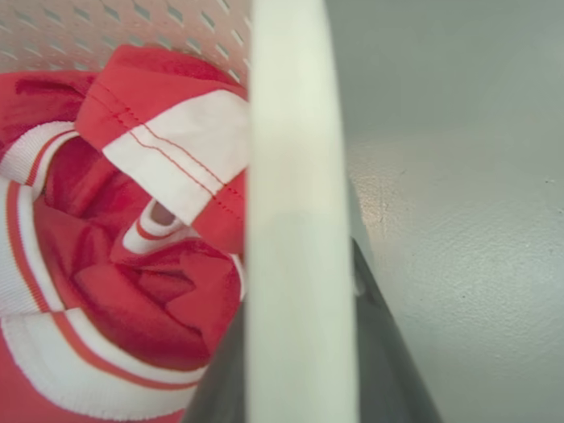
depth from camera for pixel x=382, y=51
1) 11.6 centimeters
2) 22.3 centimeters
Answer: 2
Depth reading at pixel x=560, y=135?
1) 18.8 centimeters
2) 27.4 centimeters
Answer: 1
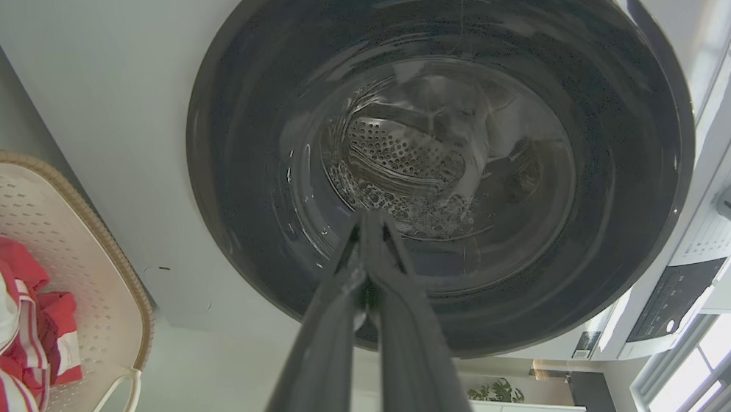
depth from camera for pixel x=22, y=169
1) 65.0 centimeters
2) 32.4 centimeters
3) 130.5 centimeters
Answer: 2
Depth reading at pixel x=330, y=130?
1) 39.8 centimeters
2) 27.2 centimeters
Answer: 1
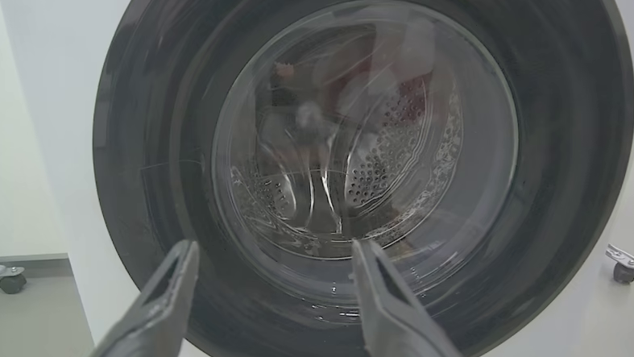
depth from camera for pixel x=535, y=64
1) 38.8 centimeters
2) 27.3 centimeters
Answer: 1
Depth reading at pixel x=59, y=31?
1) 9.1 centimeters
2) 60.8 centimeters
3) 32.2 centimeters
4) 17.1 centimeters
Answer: 3
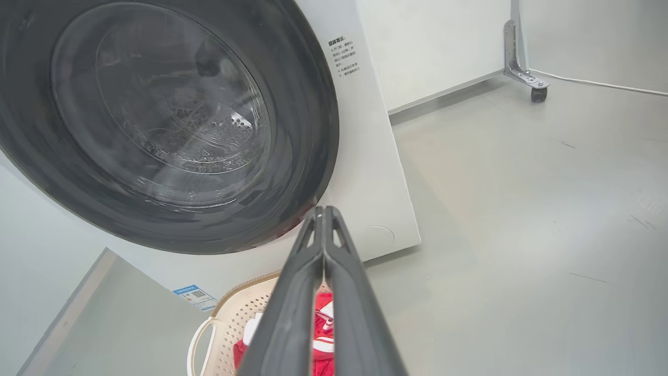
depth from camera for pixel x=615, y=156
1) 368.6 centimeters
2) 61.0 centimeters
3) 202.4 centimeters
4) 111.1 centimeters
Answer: 2
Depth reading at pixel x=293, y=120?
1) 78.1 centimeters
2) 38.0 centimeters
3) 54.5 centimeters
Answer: 2
